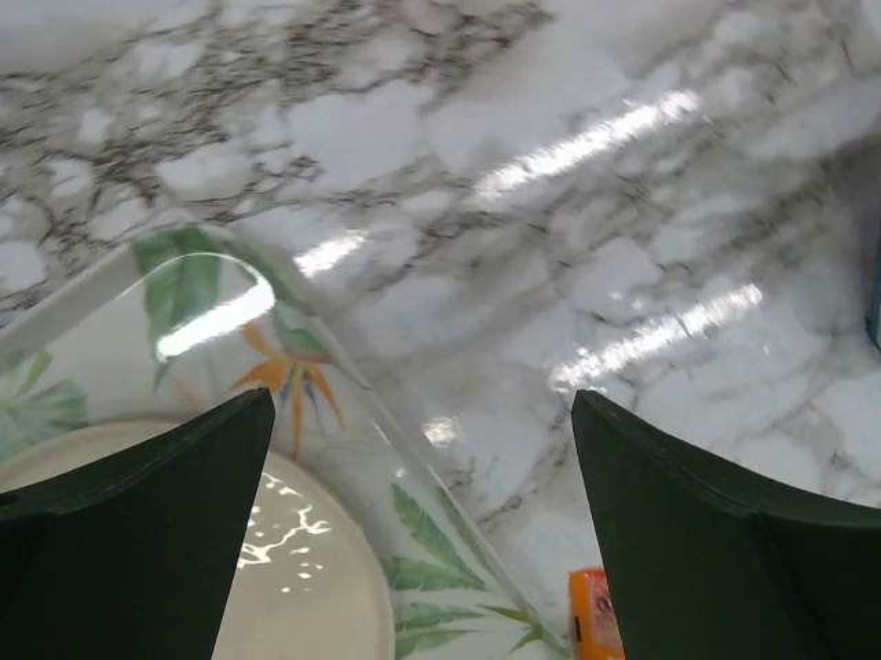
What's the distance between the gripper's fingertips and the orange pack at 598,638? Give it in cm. approximately 20 centimeters
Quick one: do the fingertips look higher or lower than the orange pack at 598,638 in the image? higher
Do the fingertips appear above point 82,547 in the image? yes
